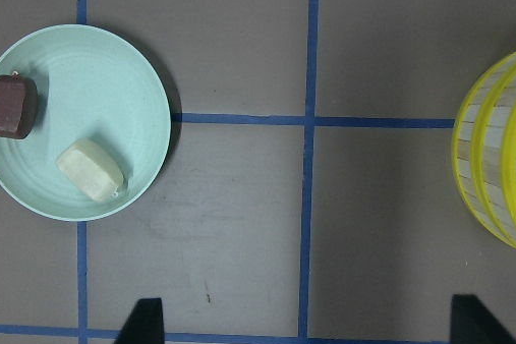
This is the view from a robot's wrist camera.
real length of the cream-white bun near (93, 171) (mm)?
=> around 65mm
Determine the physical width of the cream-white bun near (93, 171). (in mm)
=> around 44mm
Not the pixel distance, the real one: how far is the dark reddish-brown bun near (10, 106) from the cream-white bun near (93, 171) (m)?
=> around 0.103m
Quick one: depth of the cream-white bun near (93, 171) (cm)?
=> around 45.9cm
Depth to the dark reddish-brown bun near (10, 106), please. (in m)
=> around 0.459m
